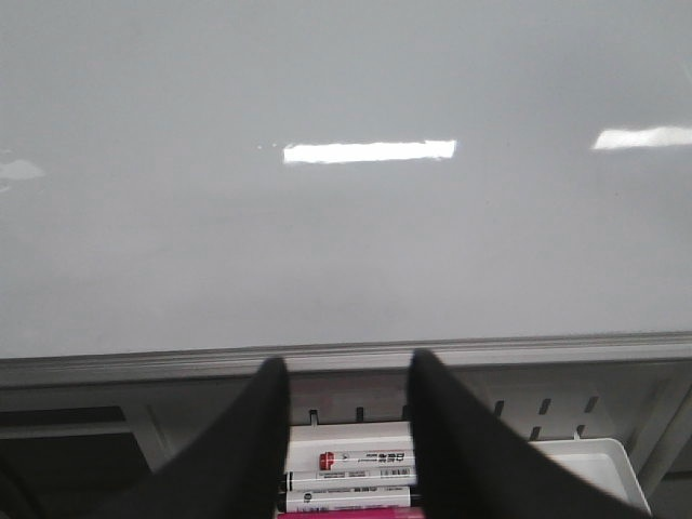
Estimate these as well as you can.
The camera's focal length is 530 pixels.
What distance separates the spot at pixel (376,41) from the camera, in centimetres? Somewhere near 32 cm.
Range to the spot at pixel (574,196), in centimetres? The spot at pixel (574,196) sits about 34 cm away.
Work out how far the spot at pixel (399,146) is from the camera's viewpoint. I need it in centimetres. Roughly 33 cm.
